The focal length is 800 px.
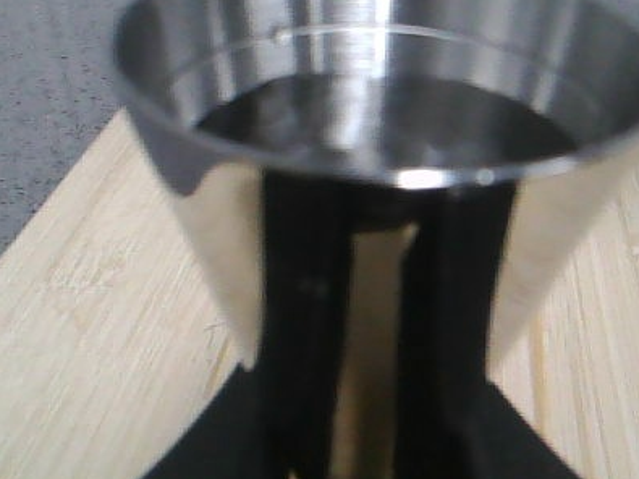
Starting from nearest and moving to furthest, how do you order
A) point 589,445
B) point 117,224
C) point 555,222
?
point 555,222 < point 589,445 < point 117,224

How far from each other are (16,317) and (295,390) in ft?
0.527

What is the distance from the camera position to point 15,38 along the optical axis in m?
0.399

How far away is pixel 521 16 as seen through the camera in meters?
0.086

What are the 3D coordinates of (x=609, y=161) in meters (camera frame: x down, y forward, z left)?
(-0.005, 0.053, -0.020)

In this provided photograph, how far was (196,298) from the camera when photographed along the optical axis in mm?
216

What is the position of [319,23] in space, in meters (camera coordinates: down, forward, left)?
(-0.024, 0.087, 0.000)

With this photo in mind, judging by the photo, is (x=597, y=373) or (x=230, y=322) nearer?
(x=230, y=322)

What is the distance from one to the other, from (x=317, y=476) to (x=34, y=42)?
0.359 metres

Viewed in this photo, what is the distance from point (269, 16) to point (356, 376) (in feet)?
0.133

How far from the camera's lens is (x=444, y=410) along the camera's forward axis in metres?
0.074

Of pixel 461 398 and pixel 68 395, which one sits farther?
pixel 68 395

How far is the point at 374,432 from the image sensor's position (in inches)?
2.91

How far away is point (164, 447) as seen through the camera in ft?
0.590

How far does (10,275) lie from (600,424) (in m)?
0.157

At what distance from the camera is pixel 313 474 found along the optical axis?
0.086 metres

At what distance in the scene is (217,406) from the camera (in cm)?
9.2

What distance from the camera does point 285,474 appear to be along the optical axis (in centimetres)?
9.2

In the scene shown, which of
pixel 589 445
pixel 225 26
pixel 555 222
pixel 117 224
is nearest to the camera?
pixel 555 222

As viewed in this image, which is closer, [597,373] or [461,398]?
[461,398]

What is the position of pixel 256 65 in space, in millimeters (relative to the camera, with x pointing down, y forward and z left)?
(-19, 84, 7)

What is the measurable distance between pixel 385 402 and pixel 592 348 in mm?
142

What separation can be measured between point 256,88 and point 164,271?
14.8cm
